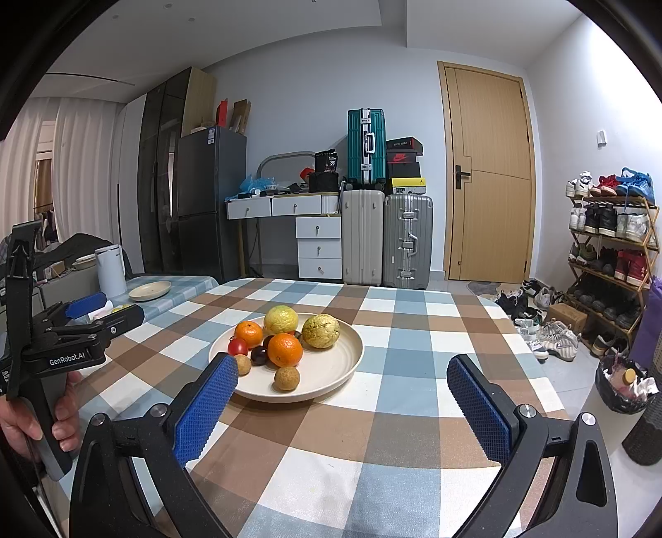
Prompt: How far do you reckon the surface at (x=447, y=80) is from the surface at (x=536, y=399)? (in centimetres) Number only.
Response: 275.3

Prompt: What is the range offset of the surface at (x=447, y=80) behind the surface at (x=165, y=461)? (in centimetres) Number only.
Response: 168.2

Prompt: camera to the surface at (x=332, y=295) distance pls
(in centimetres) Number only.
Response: 57.1

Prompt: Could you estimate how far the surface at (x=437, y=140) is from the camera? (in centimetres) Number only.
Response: 195.7

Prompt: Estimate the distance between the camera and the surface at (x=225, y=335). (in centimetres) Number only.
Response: 33.1

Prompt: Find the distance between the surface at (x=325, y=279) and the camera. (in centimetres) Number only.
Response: 202.0

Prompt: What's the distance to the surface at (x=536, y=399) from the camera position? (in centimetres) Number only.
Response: 21.0

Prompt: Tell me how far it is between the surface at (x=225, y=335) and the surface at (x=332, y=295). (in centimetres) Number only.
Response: 28.4

